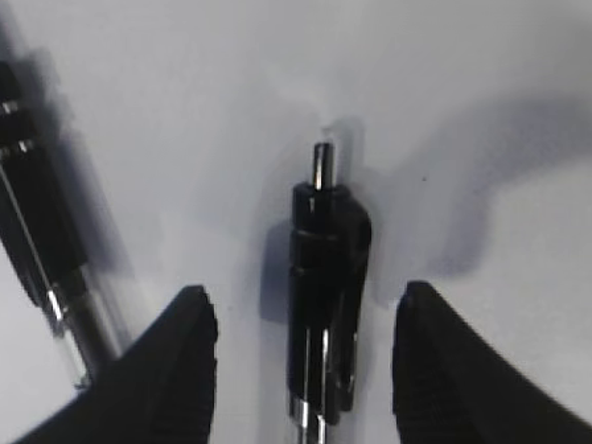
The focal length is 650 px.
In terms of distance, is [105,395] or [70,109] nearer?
[105,395]

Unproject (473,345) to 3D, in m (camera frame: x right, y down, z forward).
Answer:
(0.025, 0.018, 0.094)

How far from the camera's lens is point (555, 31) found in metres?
0.119

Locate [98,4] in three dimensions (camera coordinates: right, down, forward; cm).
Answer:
(-3.8, -4.2, 12.3)

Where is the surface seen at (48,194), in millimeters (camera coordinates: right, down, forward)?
(-48, -5, 128)

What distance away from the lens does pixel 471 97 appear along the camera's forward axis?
0.406 feet

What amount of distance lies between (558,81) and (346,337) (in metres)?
0.065

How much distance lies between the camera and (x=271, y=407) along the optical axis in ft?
0.481

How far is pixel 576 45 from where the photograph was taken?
120 mm

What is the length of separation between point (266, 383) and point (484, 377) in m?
0.068

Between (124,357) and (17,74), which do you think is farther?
(17,74)

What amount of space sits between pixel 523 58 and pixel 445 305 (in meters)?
0.051

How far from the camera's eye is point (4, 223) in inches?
5.02

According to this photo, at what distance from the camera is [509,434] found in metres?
0.074

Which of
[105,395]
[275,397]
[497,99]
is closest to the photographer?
[105,395]

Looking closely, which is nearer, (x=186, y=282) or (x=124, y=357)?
(x=124, y=357)

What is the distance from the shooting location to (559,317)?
13.6 cm

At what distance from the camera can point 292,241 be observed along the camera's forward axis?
12.9 centimetres

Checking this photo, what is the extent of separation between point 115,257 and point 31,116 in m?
0.033

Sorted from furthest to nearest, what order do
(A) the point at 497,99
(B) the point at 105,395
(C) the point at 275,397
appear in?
(C) the point at 275,397 → (A) the point at 497,99 → (B) the point at 105,395

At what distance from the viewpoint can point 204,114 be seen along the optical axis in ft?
0.419

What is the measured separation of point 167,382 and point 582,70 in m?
0.093
